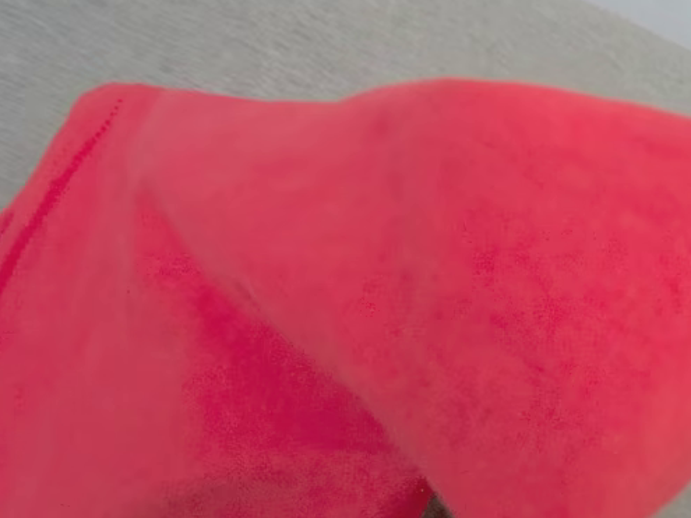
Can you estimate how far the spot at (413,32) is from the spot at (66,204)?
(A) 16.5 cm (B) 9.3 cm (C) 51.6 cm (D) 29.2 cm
A
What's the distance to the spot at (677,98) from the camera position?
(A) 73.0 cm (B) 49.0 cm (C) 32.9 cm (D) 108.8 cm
C
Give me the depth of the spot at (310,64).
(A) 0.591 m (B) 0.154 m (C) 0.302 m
C
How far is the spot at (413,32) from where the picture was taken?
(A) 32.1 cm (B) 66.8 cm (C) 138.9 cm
A
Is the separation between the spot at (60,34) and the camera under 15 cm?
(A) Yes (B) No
B
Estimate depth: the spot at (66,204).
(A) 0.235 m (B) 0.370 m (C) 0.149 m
A
